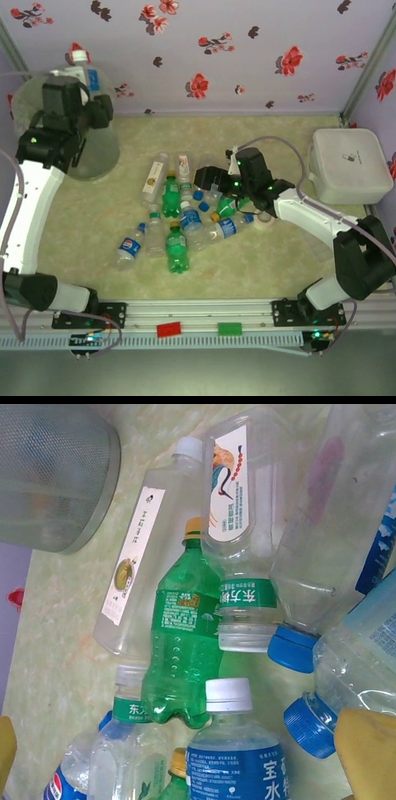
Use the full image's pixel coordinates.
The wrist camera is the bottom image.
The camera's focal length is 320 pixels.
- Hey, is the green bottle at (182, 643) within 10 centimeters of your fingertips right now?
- No.
